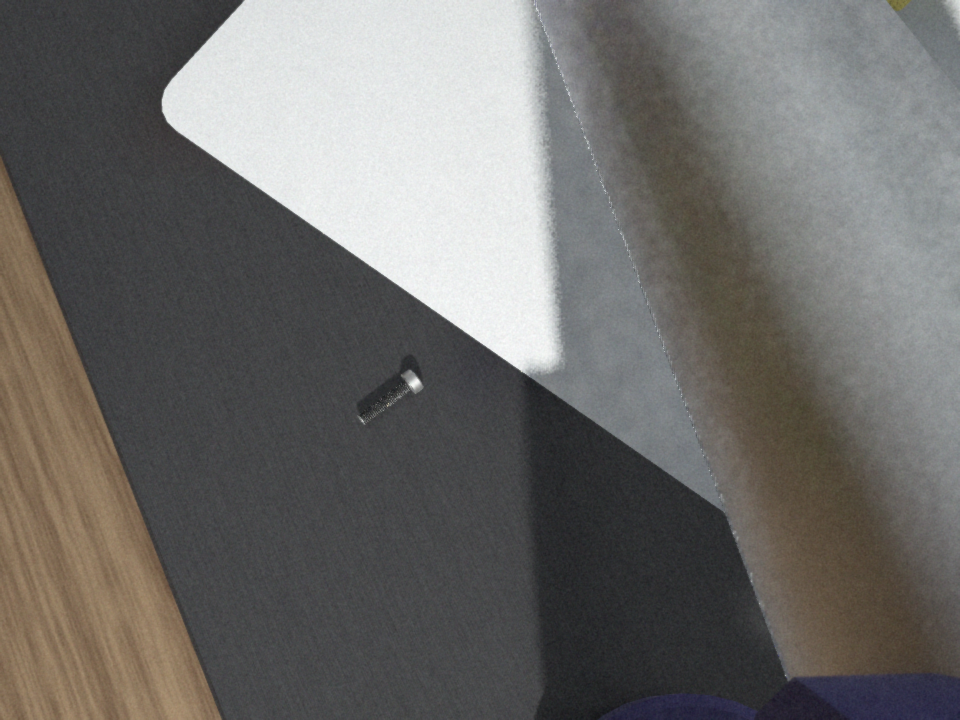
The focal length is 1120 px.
Input: What's the z-distance of the spot at (266, 119) from the camera? A rough figure will do.
Output: 48 cm
Input: the depth at the bolt at pixel (392, 396)? A rough figure will do.
Output: 43 cm
Input: From the camera's viewpoint, is the spot at (833, 154) closer in than the spot at (835, 522)? (yes/no)
Output: no
Input: The spot at (629, 532) or the spot at (739, 444): which one is farther away from the camera?
Output: the spot at (629, 532)
Input: Is the spot at (699, 714) further back in the scene than the spot at (938, 237)? (yes/no)
Output: yes
